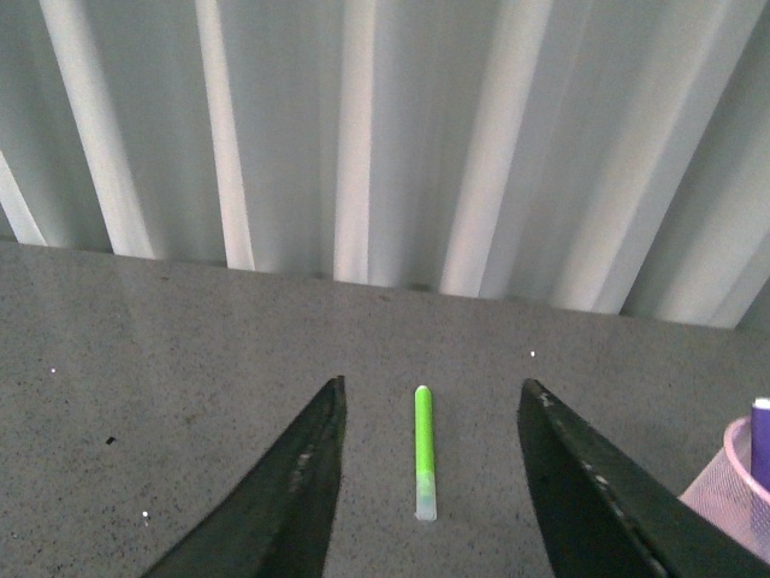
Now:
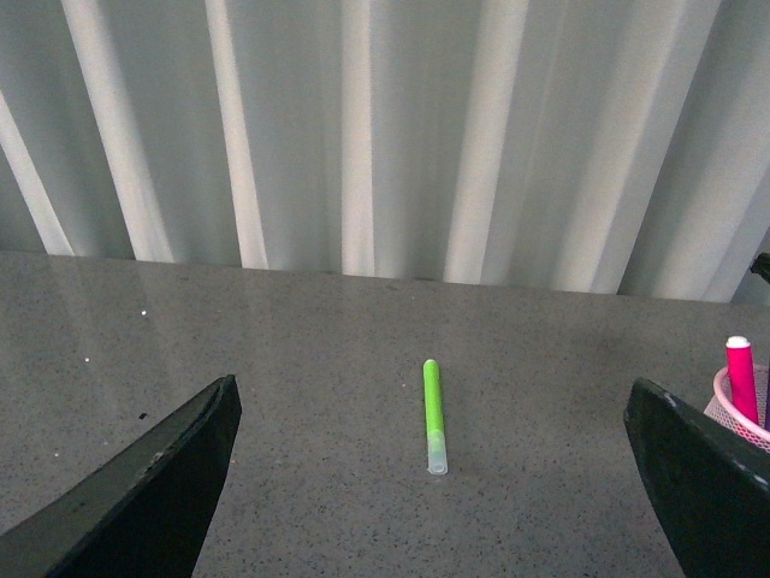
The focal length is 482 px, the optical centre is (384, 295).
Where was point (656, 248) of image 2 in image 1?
[664, 268]
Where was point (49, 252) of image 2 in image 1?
[20, 240]
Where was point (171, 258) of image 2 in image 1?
[151, 253]
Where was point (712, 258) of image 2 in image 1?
[722, 283]
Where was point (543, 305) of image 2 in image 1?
[543, 324]
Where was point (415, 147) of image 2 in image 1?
[417, 151]
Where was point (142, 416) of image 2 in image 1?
[110, 440]
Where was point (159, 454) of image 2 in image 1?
on the gripper
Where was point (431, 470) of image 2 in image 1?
[419, 516]
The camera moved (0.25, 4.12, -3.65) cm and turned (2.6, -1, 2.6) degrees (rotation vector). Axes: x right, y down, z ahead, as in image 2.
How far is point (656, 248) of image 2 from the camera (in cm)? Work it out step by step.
Same point in image 1: (664, 268)
Lens distortion: small
Without the rotation = (664, 268) rotated by (-2.6, 1, -2.6) degrees = (674, 277)
Parallax in y = 277 − 248 = 29 px
Pixels from centre = 277 − 295 = -18 px
Depth = (focal length × move down − pixels from centre × move ahead) ÷ parallax = (482 × 4.12 − (-18) × (-3.65)) ÷ 29 = (1985.84 − 65.7) ÷ 29 = 1920.14 ÷ 29 = 66.2 cm
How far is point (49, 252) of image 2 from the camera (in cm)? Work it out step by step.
Same point in image 1: (20, 240)
Lens distortion: small
Without the rotation = (20, 240) rotated by (-2.6, 1, -2.6) degrees = (33, 279)
Parallax in y = 279 − 252 = 27 px
Pixels from centre = 279 − 295 = -16 px
Depth = (focal length × move down − pixels from centre × move ahead) ÷ parallax = (482 × 4.12 − (-16) × (-3.65)) ÷ 27 = (1985.84 − 58.4) ÷ 27 = 1927.44 ÷ 27 = 71.4 cm
